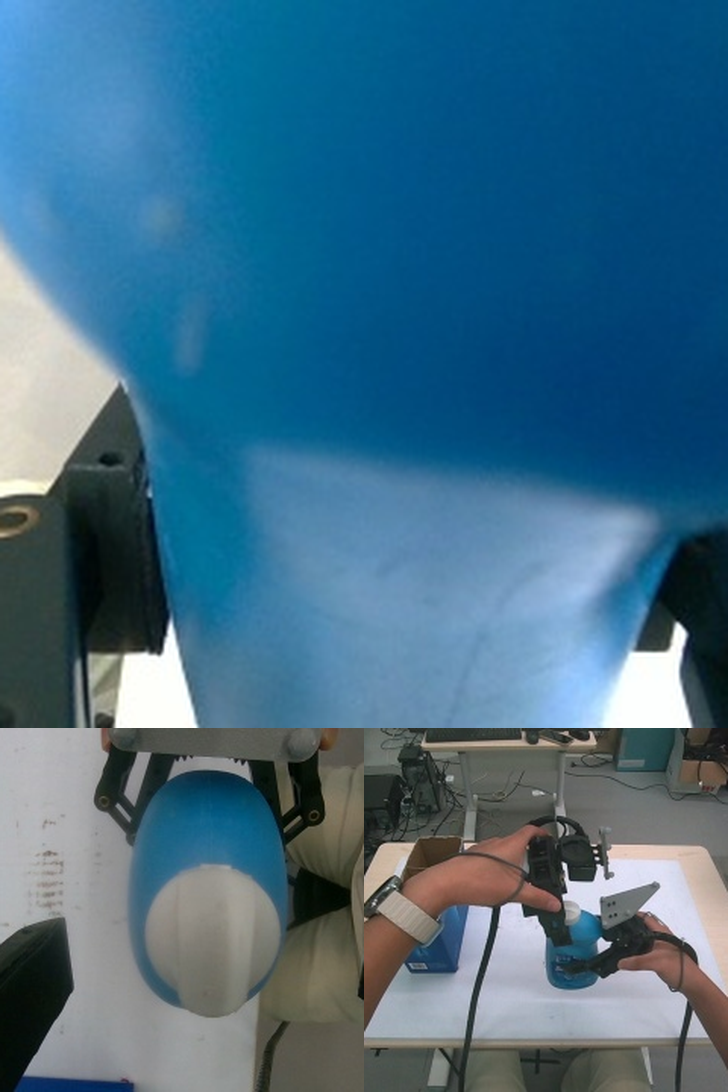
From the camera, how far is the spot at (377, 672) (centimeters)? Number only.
7.4
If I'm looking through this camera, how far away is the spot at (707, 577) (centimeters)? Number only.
7.4
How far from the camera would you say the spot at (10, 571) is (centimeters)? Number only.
6.1
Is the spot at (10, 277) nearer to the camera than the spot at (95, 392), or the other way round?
spot at (95, 392)
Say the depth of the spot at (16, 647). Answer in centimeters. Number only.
5.1
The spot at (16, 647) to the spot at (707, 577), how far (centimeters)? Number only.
6.8
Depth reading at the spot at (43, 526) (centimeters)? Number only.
6.9
